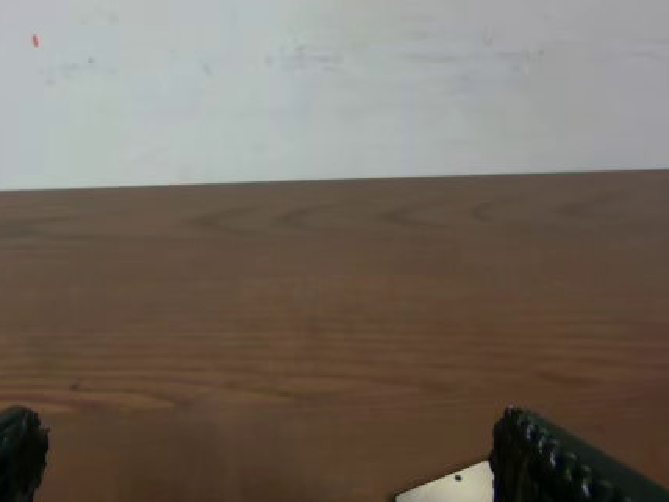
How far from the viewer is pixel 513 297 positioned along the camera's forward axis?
0.433m

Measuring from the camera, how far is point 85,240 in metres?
0.475

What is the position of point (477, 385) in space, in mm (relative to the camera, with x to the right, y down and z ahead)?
(92, 88, 342)

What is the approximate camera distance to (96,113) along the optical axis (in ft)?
1.763

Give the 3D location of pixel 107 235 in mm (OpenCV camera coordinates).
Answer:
(-228, -16, 486)

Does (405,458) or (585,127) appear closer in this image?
(405,458)

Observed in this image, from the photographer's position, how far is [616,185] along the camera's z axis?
0.650 meters

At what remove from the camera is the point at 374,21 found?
0.548 metres

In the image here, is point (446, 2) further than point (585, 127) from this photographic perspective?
No

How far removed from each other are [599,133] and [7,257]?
2.257 feet

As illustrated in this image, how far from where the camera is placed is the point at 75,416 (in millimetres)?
292

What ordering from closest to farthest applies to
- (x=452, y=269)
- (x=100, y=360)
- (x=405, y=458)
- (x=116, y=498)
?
(x=116, y=498)
(x=405, y=458)
(x=100, y=360)
(x=452, y=269)

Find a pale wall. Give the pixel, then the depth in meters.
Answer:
(269, 69), 0.551 meters

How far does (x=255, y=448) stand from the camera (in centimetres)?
28.6

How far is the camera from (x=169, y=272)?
1.426 feet

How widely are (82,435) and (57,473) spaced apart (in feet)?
0.085

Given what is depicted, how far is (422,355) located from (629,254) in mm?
264

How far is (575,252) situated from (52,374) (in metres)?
0.460
